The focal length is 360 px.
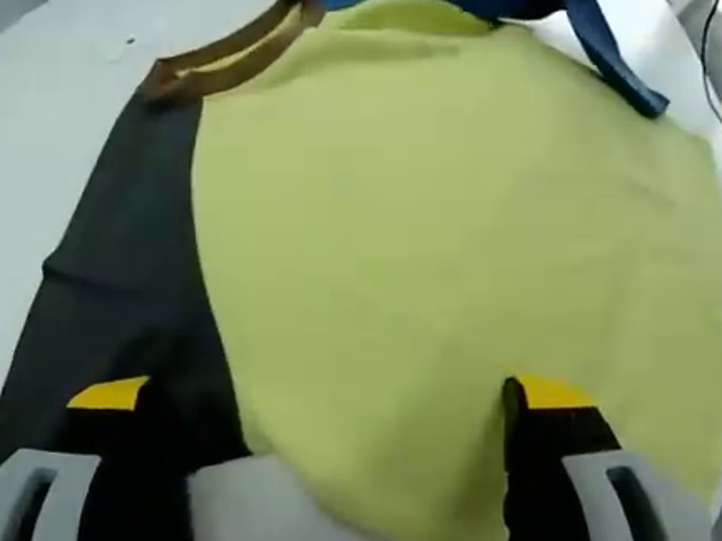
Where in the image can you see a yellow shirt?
(463, 242)

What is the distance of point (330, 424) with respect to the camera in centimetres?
11.5

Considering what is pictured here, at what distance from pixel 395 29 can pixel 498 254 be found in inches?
7.10

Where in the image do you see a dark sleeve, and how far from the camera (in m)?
[121, 276], 0.129 m

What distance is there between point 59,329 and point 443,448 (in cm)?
16.7

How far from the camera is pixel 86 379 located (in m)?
0.109

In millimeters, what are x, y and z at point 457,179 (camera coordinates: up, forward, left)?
(44, 167, -48)

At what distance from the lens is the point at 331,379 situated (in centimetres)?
12.2

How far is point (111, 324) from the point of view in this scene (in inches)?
4.71

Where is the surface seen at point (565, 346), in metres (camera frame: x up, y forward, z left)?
(-0.035, 0.133, -0.088)

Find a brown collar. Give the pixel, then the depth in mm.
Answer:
[221,55], 193 mm

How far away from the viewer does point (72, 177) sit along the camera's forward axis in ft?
0.514

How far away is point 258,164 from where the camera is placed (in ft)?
0.528

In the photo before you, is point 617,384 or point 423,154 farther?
point 423,154

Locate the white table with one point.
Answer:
[12, 159]

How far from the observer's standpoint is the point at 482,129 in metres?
0.184

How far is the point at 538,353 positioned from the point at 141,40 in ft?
1.234

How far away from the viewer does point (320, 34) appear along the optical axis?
0.651 ft

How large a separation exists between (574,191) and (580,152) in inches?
1.51

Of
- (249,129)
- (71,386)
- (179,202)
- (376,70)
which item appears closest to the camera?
(71,386)

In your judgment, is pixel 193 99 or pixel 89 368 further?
pixel 193 99
